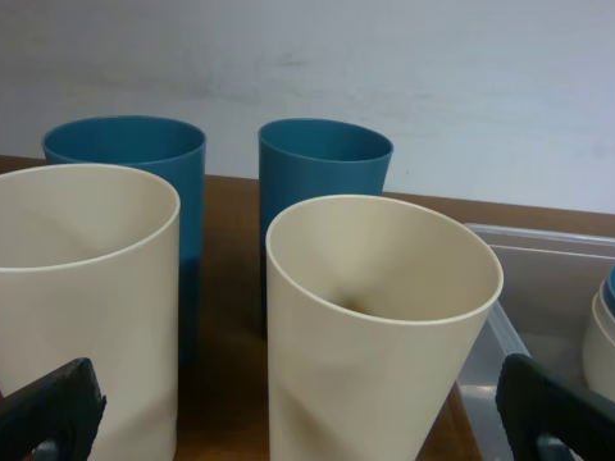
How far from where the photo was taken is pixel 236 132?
598 millimetres

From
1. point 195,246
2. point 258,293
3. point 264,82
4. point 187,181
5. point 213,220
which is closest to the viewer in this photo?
point 187,181

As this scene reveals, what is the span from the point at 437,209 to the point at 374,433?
0.489 m

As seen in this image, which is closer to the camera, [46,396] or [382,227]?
[46,396]

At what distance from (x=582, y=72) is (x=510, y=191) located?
181 mm

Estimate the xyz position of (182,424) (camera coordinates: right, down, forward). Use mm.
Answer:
(-82, 127, 270)

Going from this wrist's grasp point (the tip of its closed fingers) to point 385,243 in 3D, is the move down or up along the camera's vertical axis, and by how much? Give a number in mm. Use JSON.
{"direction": "up", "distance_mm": 27}

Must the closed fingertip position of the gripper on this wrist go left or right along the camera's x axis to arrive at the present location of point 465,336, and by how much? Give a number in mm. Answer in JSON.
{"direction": "right", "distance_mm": 55}

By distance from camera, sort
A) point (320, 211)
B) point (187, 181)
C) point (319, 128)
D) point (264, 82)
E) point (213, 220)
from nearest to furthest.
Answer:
point (320, 211) → point (187, 181) → point (319, 128) → point (213, 220) → point (264, 82)

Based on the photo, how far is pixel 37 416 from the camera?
7.2cm

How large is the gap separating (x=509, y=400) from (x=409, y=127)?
54.0cm

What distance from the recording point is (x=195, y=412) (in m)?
0.279

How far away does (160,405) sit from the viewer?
20.0 centimetres

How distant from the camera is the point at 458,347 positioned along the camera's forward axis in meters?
0.141

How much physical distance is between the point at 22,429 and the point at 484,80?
2.008 feet

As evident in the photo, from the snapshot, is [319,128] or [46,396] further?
[319,128]

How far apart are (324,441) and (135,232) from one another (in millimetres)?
135

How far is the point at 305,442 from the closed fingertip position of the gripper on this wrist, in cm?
9.2

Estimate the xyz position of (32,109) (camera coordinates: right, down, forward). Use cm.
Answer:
(-39.4, -17.4, 58.8)

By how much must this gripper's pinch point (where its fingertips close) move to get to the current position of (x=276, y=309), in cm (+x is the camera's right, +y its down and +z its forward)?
(-1.0, -0.5, 5.8)

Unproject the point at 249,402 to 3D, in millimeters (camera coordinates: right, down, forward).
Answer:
(-41, 120, 288)

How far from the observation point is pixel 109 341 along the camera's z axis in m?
0.157

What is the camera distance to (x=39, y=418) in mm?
73

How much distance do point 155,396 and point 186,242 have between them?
9.0cm

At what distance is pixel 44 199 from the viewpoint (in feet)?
0.641

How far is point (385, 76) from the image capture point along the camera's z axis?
557mm

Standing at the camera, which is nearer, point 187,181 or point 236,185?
point 187,181
